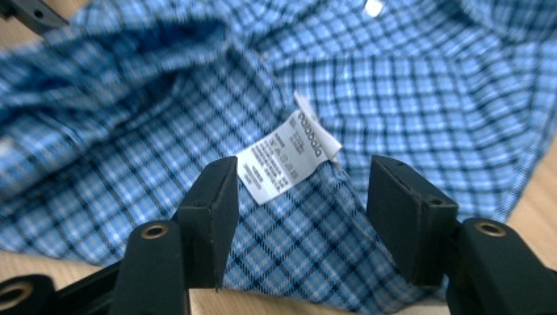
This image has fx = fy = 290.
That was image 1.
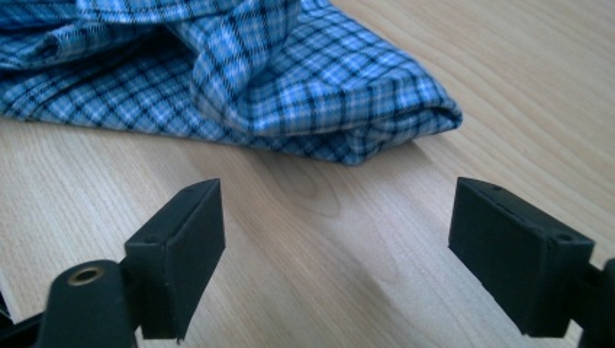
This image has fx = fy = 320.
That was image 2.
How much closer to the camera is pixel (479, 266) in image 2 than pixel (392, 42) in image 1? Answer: 3.5 inches.
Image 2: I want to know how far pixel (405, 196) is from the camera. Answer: 5.8 inches.
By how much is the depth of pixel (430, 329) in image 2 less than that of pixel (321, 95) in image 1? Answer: 1.4 inches.
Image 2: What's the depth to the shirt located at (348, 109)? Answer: 4.8 inches.
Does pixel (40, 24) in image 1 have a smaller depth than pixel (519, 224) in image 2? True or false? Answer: False.
